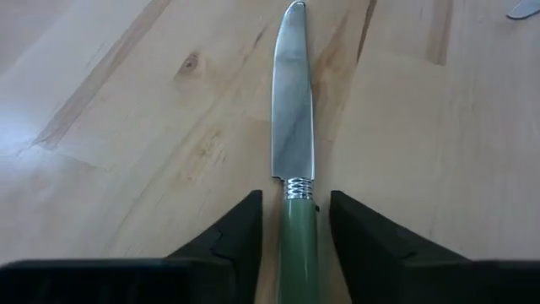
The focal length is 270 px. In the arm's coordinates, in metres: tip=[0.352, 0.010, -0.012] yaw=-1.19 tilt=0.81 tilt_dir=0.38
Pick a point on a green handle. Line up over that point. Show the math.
Green handle: pixel (299, 264)
Going straight down, the gripper lands at: (297, 202)
Offset right in the image: about -0.001 m
Offset up in the image: about -0.024 m
Image right, in the arm's axes = (cos(yaw), sin(yaw)) = (cos(-1.19), sin(-1.19)) = (0.372, -0.928)
Image up, in the arm's axes = (-sin(yaw), cos(yaw)) = (0.928, 0.372)
Move = offset right * image right + offset up * image up = -0.001 * (0.372, -0.928) + (-0.024) * (0.928, 0.372) = (-0.023, -0.008) m
New position = tip + move = (0.352, 0.010) + (-0.023, -0.008) = (0.329, 0.002) m
Distance to move = sqrt((-0.023)^2 + (-0.008)^2) = 0.024 m
Lined up before the move (within 0.02 m)? 0.024 >= 0.02, so no
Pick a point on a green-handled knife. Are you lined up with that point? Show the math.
Green-handled knife: pixel (293, 157)
Going straight down, the gripper lands at: (297, 202)
Offset right in the image: about -0.001 m
Offset up in the image: about 0.017 m
Image right, in the arm's axes = (cos(yaw), sin(yaw)) = (cos(-1.19), sin(-1.19)) = (0.372, -0.928)
Image up, in the arm's axes = (-sin(yaw), cos(yaw)) = (0.928, 0.372)
Move = offset right * image right + offset up * image up = -0.001 * (0.372, -0.928) + 0.017 * (0.928, 0.372) = (0.015, 0.007) m
New position = tip + move = (0.352, 0.010) + (0.015, 0.007) = (0.367, 0.017) m
Distance to move = sqrt(0.015^2 + 0.007^2) = 0.017 m
Lined up (within 0.02 m)? 0.017 < 0.02, so yes
